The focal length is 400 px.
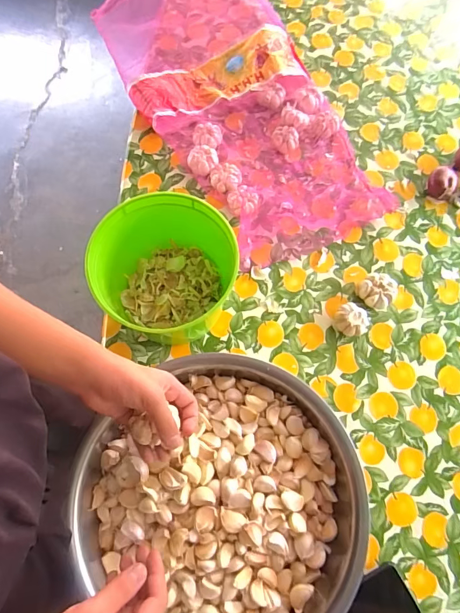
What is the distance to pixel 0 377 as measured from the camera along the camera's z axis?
12.94 inches

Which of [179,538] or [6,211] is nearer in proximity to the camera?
[179,538]

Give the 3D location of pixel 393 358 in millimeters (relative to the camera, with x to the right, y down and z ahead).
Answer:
(281, 90, 682)

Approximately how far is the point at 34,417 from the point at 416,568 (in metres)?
0.580

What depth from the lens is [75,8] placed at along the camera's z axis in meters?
1.851

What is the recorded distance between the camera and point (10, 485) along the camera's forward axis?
12.28 inches

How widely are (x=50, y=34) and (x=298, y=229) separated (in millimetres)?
1822

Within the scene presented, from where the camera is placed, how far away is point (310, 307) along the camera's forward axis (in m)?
0.709

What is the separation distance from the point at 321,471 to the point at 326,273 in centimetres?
35.0

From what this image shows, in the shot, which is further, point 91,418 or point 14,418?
point 91,418

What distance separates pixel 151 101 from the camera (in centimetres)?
78.8

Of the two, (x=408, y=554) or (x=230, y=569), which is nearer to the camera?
(x=230, y=569)

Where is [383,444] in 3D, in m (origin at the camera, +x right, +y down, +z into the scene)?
(0.247, 0.223, 0.636)

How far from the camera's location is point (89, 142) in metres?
1.615

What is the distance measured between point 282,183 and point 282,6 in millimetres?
494

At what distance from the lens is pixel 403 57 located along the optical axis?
2.976 feet

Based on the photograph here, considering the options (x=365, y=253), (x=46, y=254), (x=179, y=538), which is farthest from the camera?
(x=46, y=254)

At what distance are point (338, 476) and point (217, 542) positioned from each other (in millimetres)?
185

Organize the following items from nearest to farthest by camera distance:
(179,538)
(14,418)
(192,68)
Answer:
(14,418) → (179,538) → (192,68)

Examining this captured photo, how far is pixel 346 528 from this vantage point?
0.543 metres

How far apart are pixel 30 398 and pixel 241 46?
80.1 centimetres

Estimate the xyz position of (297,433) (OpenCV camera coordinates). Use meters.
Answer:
(0.095, 0.179, 0.553)

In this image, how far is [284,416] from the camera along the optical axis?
1.837 feet
